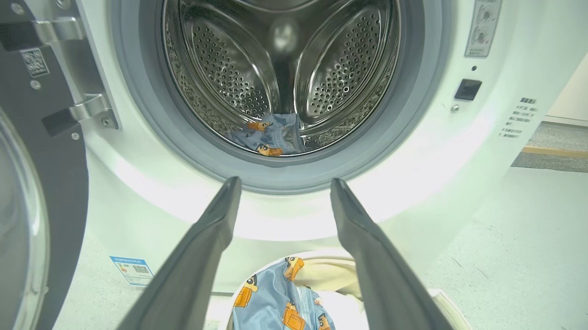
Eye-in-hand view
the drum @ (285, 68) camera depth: 579 millimetres
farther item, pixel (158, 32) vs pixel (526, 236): pixel (526, 236)
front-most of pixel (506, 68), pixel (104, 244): pixel (506, 68)
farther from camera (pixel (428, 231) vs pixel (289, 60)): pixel (289, 60)
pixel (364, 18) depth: 505 millimetres
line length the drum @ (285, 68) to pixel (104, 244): 528 millimetres
